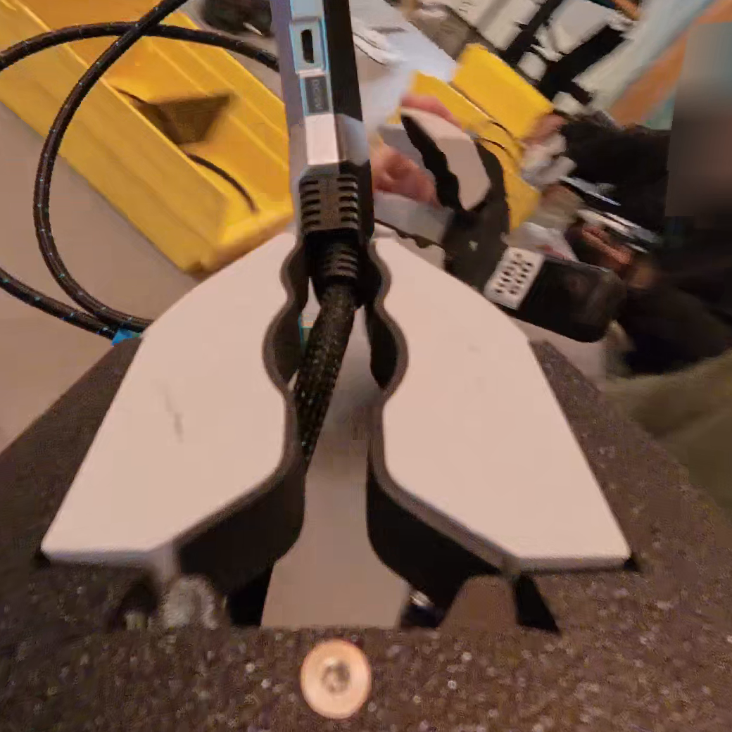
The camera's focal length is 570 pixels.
Need to know the nearer one: the surface at (127,150) or the silver switch at (315,67).
the silver switch at (315,67)
please estimate depth for the yellow bin at (132,126)
430 millimetres
Which is further into the scene, the surface at (581,316) or the surface at (493,402)?
the surface at (581,316)
What is the distance between the camera and the surface at (327,500)?
453 millimetres
